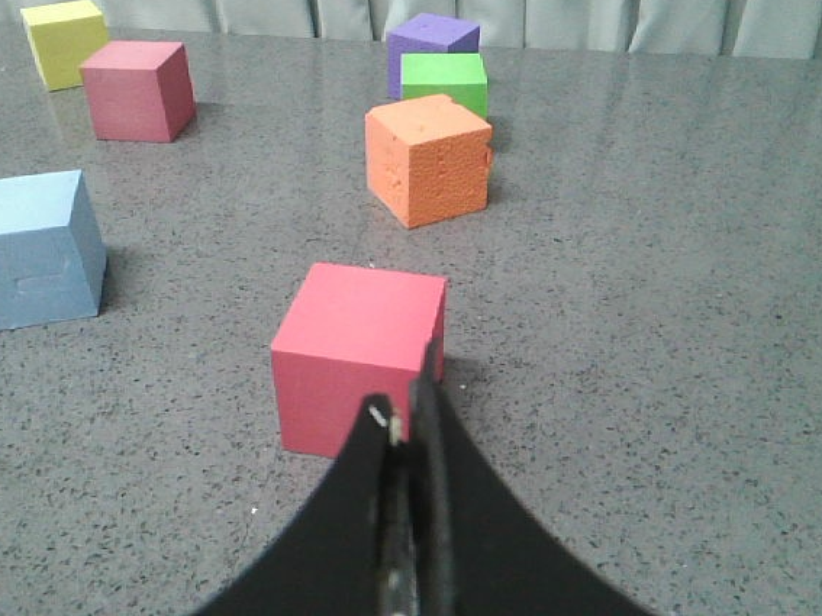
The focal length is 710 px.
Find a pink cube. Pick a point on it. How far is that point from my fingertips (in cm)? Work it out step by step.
Where the fingertips would meet: at (410, 447), depth ~ 11.7 cm
Pink cube: at (138, 80), depth ~ 53.8 cm
Ahead = object depth - fingertip depth = 53.8 - 11.7 = 42.1 cm
Right of the fingertips ~ -19.3 cm
Down from the fingertips ~ -16.0 cm
Total distance = sqrt(ahead**2 + right**2 + down**2) = sqrt(42.1**2 + (-19.3)**2 + (-16.0)**2) = 49.0 cm
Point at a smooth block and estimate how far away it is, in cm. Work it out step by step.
Location: (18, 245)
Edge pixels: (8, 178), (31, 324)
Size in pixels = sqrt((31 - 8)**2 + (324 - 178)**2) = 148 px
True size ~ 8.1 cm
Depth = focal length * true size / size in pixels = 710 * 8.1 / 148 = 38.9 cm
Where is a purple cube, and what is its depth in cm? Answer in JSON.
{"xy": [428, 32], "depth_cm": 60.0}
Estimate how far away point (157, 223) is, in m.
0.469
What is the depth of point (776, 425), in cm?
32.4
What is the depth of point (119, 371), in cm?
35.6
